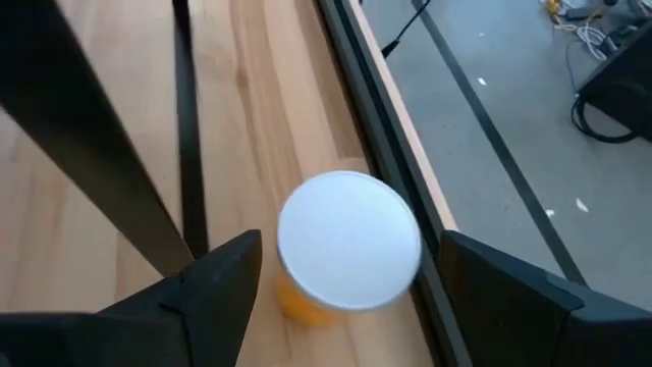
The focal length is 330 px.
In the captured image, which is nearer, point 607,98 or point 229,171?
point 229,171

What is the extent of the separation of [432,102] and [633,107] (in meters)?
0.990

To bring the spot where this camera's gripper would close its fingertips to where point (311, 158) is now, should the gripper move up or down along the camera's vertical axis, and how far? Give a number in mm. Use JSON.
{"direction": "up", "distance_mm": 34}

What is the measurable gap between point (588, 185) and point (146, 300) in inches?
71.69

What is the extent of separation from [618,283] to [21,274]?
1.652 meters

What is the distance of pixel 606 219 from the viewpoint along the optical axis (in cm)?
135.0

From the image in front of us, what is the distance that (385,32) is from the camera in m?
1.751

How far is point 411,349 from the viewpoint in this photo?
0.152 metres

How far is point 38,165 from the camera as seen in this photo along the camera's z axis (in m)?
0.162

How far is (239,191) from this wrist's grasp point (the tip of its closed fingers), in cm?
8.5

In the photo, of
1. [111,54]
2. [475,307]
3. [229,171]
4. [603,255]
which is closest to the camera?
[475,307]

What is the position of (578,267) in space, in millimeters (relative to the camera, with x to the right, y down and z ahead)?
(946, 304, 1209)

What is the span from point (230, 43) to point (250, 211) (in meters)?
0.133

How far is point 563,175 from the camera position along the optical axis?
1431mm

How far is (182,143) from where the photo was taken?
0.183 m

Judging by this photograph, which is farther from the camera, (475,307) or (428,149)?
(428,149)

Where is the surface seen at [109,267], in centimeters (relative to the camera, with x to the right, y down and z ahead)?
(-9.4, 3.7, 14.6)

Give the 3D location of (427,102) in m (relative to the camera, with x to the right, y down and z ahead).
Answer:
(0.483, -0.378, 1.515)

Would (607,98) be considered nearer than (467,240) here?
No

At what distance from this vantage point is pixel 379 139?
19.6 centimetres

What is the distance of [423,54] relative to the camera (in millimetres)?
1702

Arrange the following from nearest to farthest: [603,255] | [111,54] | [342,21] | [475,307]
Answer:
[475,307] → [111,54] → [342,21] → [603,255]

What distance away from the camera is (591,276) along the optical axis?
1.200 m

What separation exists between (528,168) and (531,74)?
2.257 ft

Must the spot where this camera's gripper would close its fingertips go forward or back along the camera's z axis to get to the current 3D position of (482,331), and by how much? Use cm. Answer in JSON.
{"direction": "back", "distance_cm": 2.6}

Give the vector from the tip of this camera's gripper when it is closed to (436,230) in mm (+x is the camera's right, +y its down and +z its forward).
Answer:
(48, 5, 60)

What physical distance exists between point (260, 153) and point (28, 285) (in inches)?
4.65
